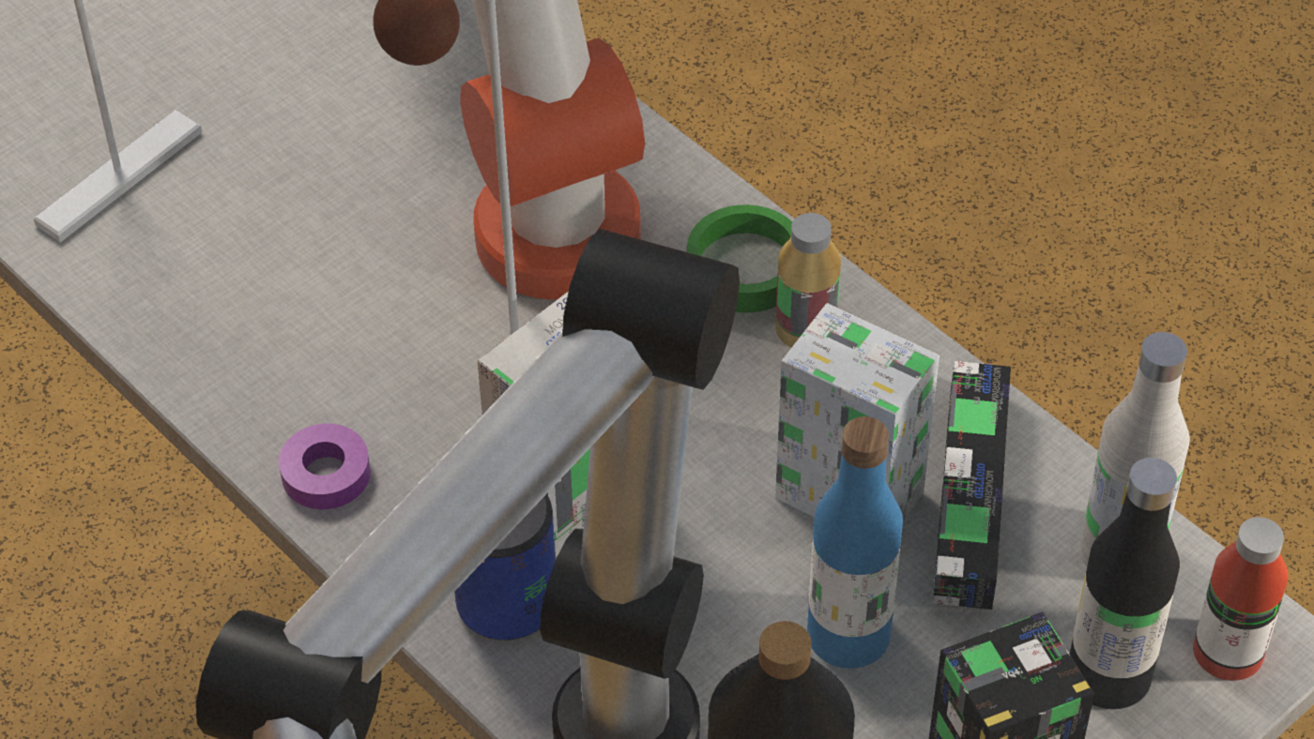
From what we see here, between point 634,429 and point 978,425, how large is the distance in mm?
454

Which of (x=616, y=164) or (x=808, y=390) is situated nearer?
(x=808, y=390)

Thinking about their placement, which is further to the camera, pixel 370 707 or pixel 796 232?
pixel 796 232

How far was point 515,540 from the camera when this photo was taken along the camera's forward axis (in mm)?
1841

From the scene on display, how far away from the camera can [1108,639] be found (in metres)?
1.818

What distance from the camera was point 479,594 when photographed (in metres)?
1.877

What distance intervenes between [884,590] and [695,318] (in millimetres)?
366

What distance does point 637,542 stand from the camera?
167.0 cm

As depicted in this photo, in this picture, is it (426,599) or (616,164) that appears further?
(616,164)

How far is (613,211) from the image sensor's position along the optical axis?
2.139m

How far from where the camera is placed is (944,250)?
130.63 inches

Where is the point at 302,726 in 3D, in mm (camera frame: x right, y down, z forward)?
(-205, 206, 1549)

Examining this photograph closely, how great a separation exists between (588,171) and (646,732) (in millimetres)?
463

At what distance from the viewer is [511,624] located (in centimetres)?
190.1

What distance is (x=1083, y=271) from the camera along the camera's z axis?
10.809 ft

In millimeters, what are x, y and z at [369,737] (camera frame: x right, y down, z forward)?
(-309, 395, 2877)

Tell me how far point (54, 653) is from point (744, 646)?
1.267m
